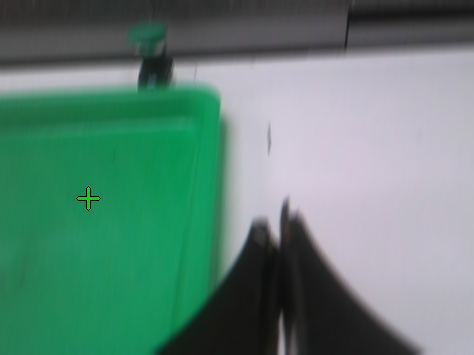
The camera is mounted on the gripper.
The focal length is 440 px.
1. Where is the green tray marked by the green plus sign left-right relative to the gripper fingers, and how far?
0.143 m to the left
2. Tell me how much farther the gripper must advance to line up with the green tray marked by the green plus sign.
0.196 m
